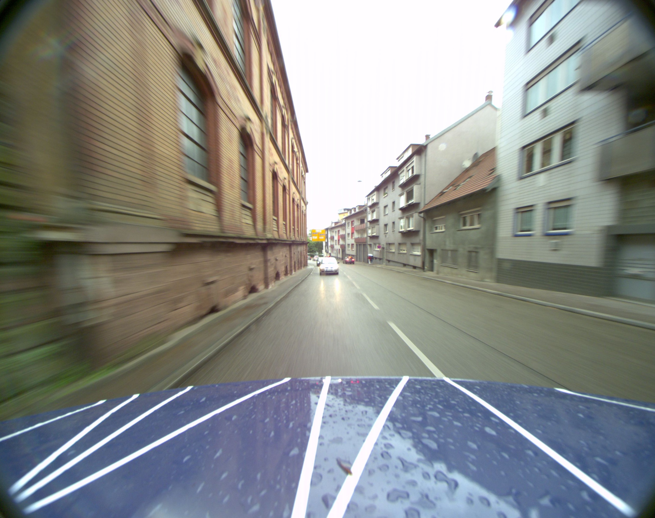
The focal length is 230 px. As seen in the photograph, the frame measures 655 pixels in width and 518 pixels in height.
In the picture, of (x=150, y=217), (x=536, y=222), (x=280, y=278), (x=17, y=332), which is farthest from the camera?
(x=280, y=278)

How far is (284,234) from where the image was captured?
1694cm

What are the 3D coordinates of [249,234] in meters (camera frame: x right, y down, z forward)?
(-3.14, -1.07, 9.10)

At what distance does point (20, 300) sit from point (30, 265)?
420mm

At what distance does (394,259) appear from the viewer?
30934 millimetres

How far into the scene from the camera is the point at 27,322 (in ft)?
8.43

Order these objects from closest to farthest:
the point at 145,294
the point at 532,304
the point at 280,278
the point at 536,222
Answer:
the point at 145,294, the point at 532,304, the point at 536,222, the point at 280,278

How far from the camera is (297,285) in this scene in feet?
44.5

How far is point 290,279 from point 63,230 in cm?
1400

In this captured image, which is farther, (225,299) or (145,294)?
(225,299)

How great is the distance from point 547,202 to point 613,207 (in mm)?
2273

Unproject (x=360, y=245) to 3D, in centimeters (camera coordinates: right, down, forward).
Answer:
(700, -352, 5112)

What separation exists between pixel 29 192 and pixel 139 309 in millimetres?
1850

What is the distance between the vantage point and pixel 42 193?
9.01ft

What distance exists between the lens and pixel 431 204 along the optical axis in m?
20.0

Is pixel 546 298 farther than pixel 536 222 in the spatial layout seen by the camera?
No

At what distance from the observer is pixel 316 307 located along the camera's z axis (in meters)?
7.82

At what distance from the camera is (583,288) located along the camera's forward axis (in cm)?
809

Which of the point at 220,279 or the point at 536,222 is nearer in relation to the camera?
the point at 220,279

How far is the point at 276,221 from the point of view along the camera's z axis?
14.3 m

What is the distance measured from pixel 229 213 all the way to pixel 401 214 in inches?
969

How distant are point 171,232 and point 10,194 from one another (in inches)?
74.5

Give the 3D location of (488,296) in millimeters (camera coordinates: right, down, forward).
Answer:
(7036, 1525, 10168)
